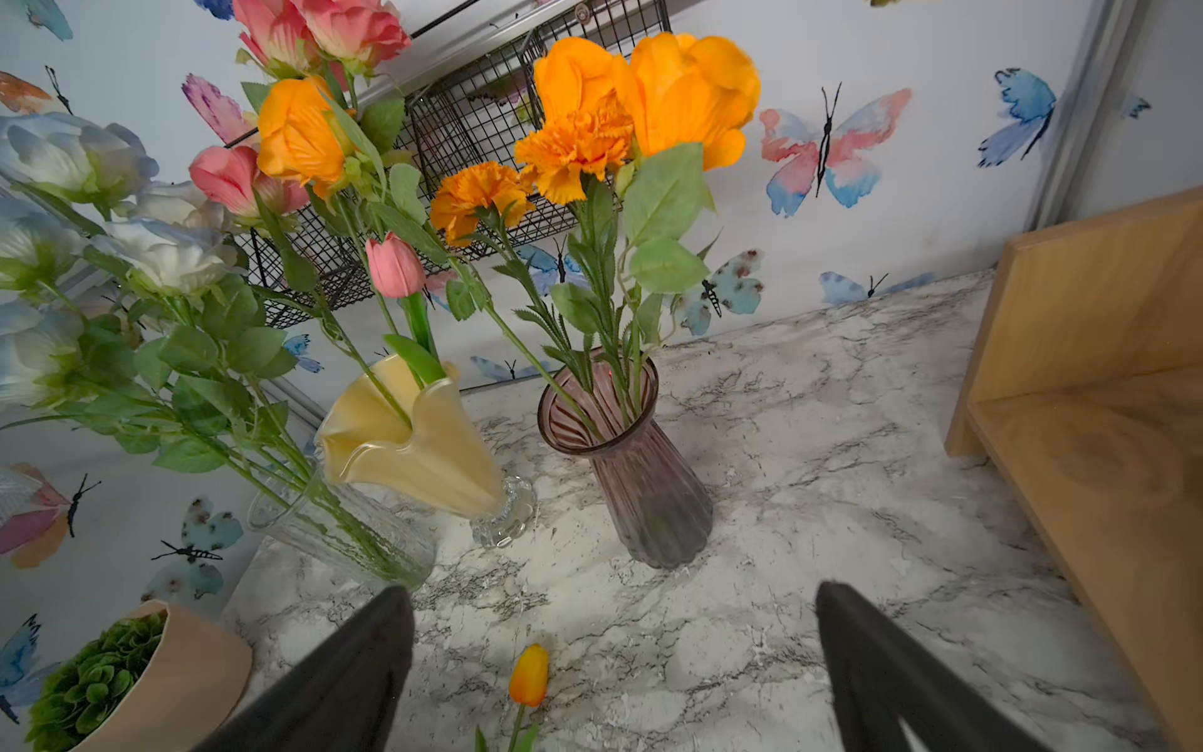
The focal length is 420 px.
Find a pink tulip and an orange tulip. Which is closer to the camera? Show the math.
Pink tulip: pixel (395, 264), depth ≈ 30.9 cm
Orange tulip: pixel (687, 84), depth ≈ 20.3 cm
Compare the depths: 20.3 < 30.9
Answer: orange tulip
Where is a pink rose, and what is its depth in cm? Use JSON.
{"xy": [223, 170], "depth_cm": 33.6}
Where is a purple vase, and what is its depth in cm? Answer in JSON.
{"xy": [683, 512], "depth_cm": 37.9}
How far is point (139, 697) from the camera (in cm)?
42.1
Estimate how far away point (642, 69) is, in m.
0.213
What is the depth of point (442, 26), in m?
0.388
